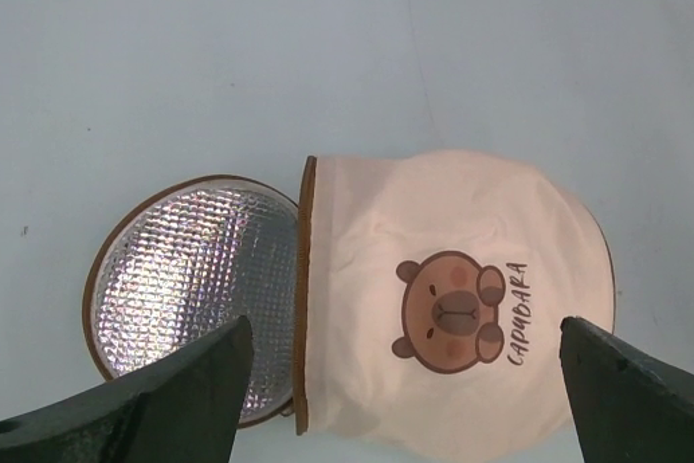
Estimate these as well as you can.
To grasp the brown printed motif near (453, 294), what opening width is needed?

Approx. 5.0 centimeters.

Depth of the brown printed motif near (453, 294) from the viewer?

Approx. 26.8 centimeters.

